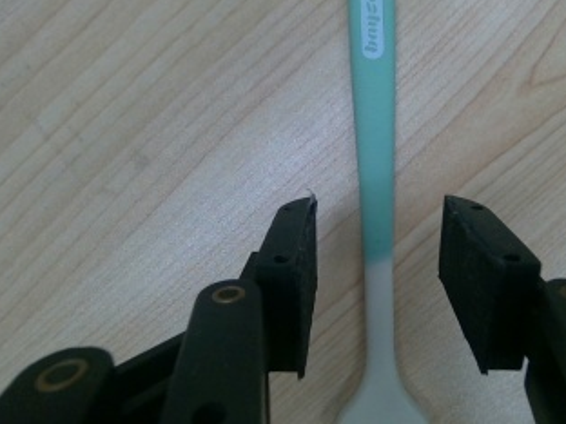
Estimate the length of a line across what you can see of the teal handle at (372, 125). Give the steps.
Real size ≈ 1.3 cm
Opposite edges: (356, 125), (394, 125)
Size in pixels = 394 - 356 = 38 px
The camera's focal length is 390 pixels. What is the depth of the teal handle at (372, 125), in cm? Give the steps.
Distance = focal length × real size / size in pixels = 390 × 1.3 / 38 = 13.3 cm
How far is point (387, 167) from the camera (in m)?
0.130
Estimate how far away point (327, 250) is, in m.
0.133
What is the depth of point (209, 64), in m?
0.135
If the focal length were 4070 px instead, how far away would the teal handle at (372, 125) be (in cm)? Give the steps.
Distance = focal length × real size / size in pixels = 4070 × 1.3 / 38 = 139.2 cm
